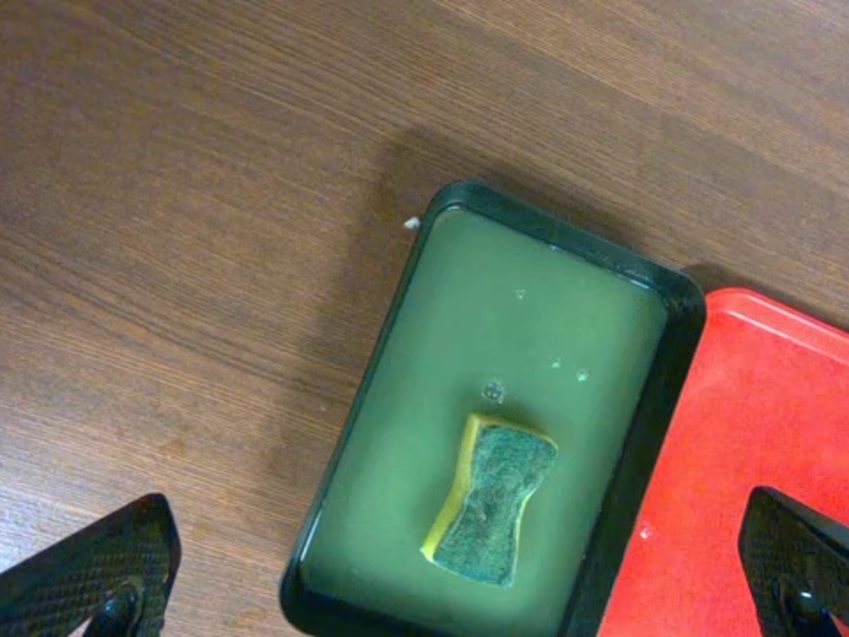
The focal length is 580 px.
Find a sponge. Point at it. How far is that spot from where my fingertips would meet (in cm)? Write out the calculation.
Where the fingertips would meet: at (458, 523), depth ≈ 9.5 cm
Sponge: at (506, 457), depth ≈ 34.4 cm
Forward = object depth - fingertip depth = 34.4 - 9.5 = 24.9 cm
Right of the fingertips ≈ 2.7 cm
Down from the fingertips ≈ 4.9 cm
Total distance = sqrt(forward^2 + right^2 + down^2) = sqrt(24.9^2 + 2.7^2 + 4.9^2) = 25.5 cm
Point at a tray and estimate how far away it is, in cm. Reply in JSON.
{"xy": [809, 414], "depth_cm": 41.4}
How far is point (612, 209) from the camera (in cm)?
39.4
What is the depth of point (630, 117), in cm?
39.9
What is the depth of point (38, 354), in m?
0.326
